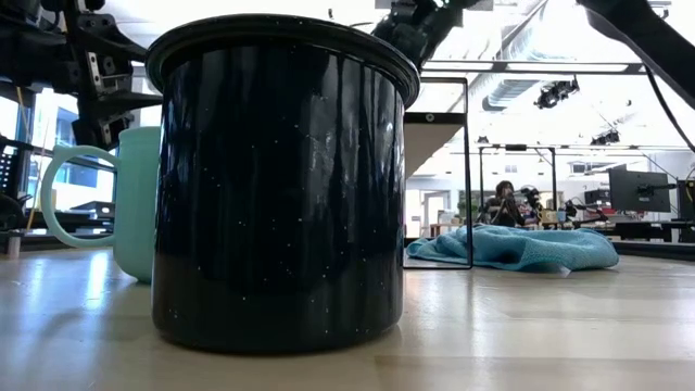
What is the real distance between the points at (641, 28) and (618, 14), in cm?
3.3
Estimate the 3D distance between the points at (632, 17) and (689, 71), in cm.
9.7
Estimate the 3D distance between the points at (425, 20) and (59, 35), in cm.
54.4
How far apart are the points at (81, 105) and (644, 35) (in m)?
0.673
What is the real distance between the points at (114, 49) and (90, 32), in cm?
2.7
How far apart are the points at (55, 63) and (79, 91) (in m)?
0.033
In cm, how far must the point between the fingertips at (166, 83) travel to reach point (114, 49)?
5.3
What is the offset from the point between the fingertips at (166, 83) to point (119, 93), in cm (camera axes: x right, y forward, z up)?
-5.9, 1.4, -0.8
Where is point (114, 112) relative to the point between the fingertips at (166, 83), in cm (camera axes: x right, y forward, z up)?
-5.4, -0.3, -3.2
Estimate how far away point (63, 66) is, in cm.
36.3
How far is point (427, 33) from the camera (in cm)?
63.7
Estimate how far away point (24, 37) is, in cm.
35.0
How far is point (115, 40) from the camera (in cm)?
36.7
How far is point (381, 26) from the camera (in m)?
0.627
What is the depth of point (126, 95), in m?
0.392
